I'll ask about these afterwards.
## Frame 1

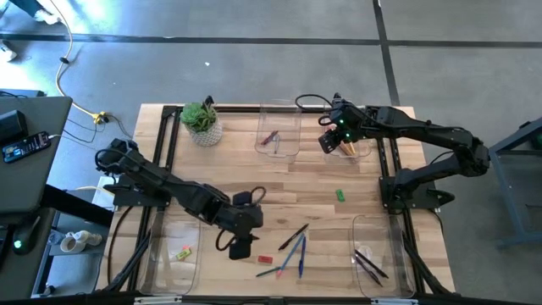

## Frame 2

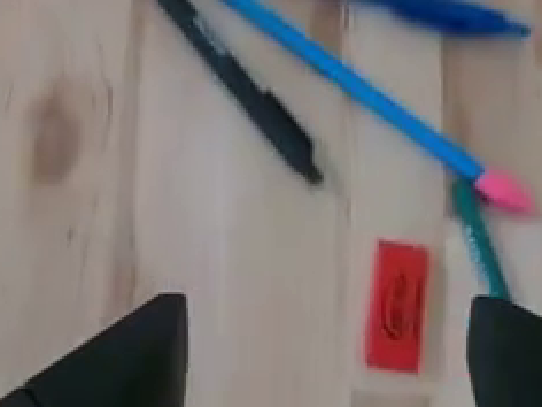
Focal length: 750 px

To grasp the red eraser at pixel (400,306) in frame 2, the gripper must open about 2 centimeters.
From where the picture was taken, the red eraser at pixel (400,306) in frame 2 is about 29 centimeters away.
